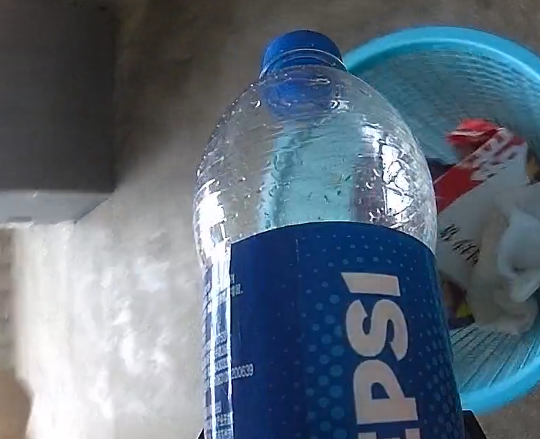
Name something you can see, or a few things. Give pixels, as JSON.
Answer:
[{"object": "empty clear pepsi bottle", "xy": [328, 345]}]

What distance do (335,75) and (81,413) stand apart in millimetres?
1421

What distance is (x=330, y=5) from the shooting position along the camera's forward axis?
59.6 cm

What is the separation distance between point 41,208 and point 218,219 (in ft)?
3.57

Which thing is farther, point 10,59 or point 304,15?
point 10,59

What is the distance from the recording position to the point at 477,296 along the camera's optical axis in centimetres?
30.6

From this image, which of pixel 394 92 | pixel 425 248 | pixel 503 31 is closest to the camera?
pixel 425 248

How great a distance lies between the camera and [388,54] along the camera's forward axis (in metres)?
0.28

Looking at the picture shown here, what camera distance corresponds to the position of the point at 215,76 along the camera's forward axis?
77.8cm

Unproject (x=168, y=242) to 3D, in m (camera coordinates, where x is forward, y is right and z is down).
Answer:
(0.842, -0.197, 0.040)

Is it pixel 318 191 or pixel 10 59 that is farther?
pixel 10 59

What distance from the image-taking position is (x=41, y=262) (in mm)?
1551

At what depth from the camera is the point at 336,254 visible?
0.292 feet

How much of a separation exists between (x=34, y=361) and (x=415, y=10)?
6.198ft

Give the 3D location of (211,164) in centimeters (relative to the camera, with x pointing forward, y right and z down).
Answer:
(12.4, -1.7, -1.6)

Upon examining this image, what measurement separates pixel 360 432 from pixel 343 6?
0.62 metres

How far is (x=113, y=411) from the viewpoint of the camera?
1.04 metres

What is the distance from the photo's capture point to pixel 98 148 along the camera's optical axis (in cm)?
104.7
